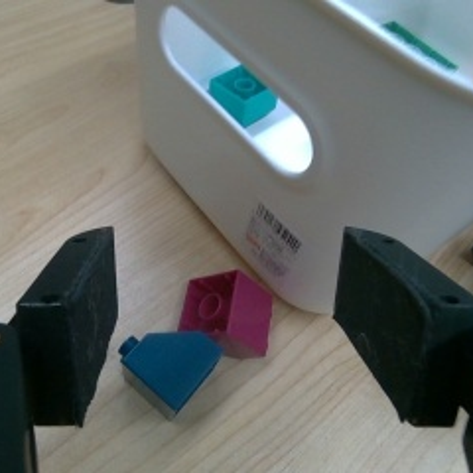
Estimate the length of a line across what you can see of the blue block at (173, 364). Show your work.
Actual size ≈ 2.8 cm
Edge pixels: (145, 339), (198, 386)
Size in the image = sqrt((198 - 145)^2 + (386 - 339)^2) = 71 px
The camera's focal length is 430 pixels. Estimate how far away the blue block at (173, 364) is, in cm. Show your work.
Depth = focal length * actual size / size in the image = 430 * 2.8 / 71 = 17.0 cm
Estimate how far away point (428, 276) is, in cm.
7.6
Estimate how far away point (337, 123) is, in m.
0.120
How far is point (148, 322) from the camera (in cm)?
21.1
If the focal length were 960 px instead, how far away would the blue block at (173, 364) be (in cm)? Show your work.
Depth = focal length * actual size / size in the image = 960 * 2.8 / 71 = 37.9 cm
